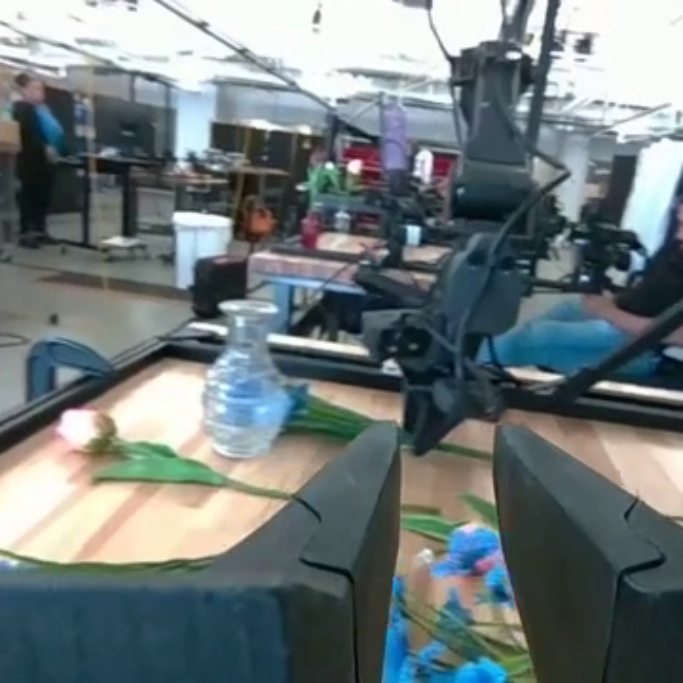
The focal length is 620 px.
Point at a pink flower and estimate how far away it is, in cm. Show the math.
Location: (86, 427)
Opposite edges: (59, 421), (115, 440)
Apparent size = √((115 − 59)² + (440 − 421)²) = 59 px
Actual size ≈ 4.9 cm
Distance = focal length × actual size ÷ apparent size = 620 × 4.9 ÷ 59 = 51.5 cm
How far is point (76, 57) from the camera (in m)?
4.962
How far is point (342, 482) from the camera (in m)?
0.079
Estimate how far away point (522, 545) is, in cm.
8.8
